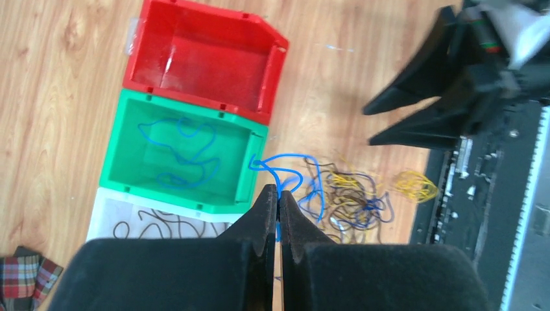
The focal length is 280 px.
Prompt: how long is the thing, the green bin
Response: 6.9 inches

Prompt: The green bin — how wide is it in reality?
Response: 4.6 inches

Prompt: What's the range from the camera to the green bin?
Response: 14.4 inches

